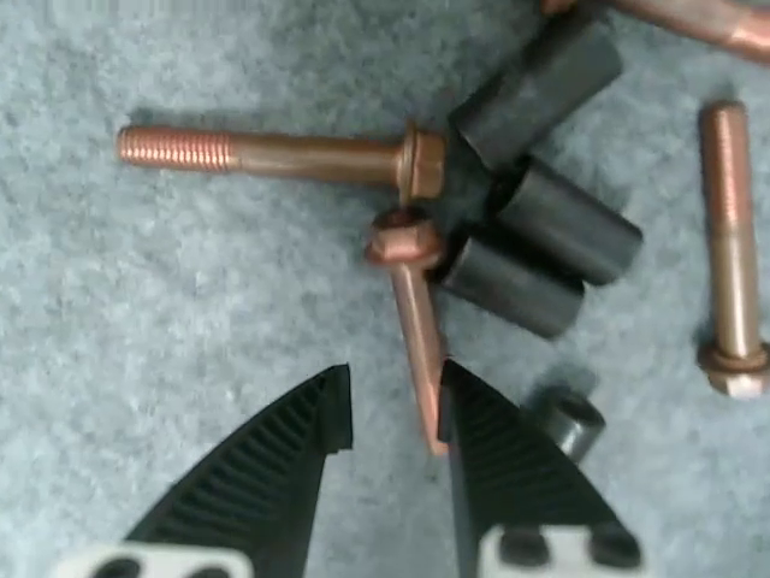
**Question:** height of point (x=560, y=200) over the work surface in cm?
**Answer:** 1.6

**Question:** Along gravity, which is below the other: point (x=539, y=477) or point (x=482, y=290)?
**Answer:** point (x=482, y=290)

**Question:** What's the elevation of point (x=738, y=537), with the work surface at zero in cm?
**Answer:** 0.0

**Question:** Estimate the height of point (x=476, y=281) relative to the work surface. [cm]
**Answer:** 1.6

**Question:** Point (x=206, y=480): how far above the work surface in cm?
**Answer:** 6.3

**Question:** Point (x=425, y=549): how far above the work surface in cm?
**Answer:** 0.0

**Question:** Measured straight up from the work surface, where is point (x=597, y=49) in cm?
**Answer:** 1.6

